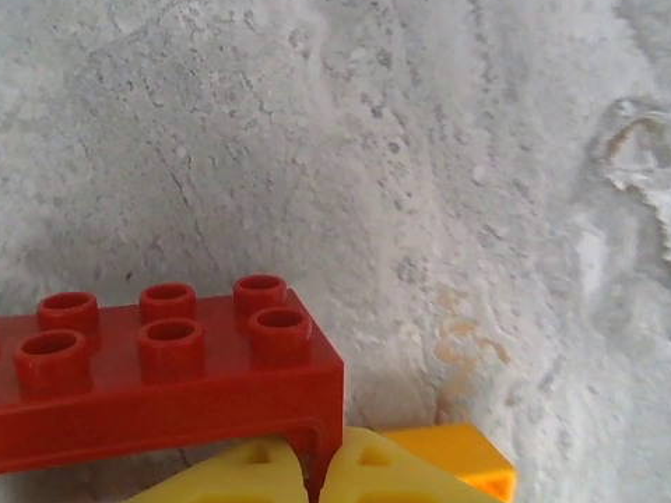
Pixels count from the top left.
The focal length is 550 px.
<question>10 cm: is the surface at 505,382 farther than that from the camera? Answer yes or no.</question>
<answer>yes</answer>
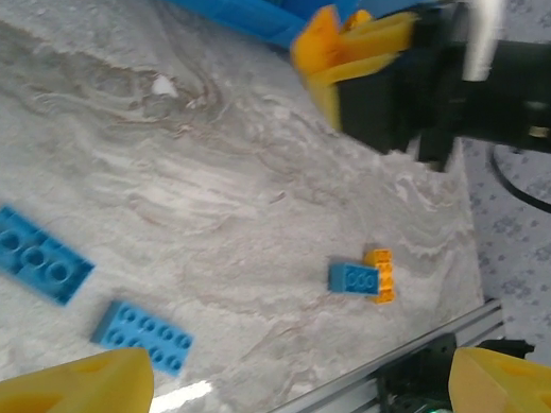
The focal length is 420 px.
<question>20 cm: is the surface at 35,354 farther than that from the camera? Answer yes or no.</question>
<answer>yes</answer>
